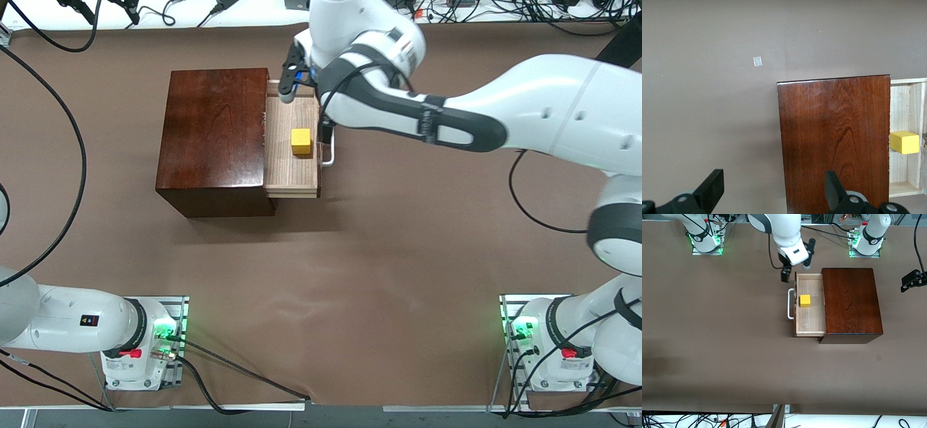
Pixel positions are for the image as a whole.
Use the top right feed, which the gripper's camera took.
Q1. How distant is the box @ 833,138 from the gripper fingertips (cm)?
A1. 26

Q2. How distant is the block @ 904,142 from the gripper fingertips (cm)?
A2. 43

